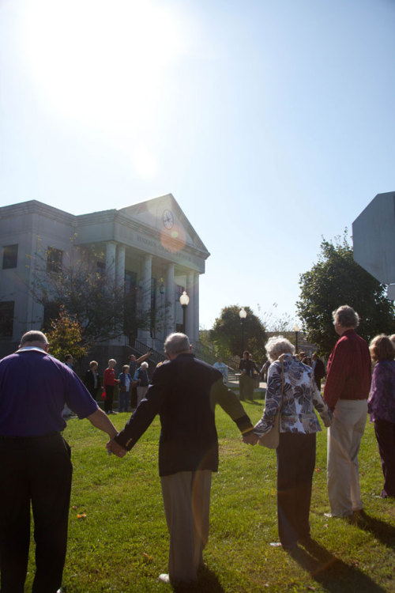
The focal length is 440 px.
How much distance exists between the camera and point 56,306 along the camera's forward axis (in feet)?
84.4

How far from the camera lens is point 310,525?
4.55 metres

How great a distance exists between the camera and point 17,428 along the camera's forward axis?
3018mm

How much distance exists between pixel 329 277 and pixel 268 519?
1006 inches

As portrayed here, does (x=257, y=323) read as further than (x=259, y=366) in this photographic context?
Yes

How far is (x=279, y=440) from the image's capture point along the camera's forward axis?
4141mm

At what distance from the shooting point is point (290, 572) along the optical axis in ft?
11.8

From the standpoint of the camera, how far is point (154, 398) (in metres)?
3.52

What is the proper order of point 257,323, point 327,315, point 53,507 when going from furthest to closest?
1. point 257,323
2. point 327,315
3. point 53,507

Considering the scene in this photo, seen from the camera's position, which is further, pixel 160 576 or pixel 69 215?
pixel 69 215

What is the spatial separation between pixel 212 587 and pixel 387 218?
3.16 meters

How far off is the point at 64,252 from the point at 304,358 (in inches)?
741

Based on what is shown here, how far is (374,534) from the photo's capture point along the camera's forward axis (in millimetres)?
4246

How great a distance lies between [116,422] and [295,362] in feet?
28.2

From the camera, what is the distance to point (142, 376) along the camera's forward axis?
14.9 m

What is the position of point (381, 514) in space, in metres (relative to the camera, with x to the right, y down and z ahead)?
(1.98, 2.35, 4.78)

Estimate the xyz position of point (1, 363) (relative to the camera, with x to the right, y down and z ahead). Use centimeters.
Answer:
(-142, 49, 323)

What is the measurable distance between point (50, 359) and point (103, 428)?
68 centimetres

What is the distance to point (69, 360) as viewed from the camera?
13883 mm

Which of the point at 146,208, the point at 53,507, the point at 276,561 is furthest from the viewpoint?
the point at 146,208

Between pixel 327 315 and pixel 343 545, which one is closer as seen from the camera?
pixel 343 545

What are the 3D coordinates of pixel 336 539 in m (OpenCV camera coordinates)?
(1.30, 2.26, 4.13)

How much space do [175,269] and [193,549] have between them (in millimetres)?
38035
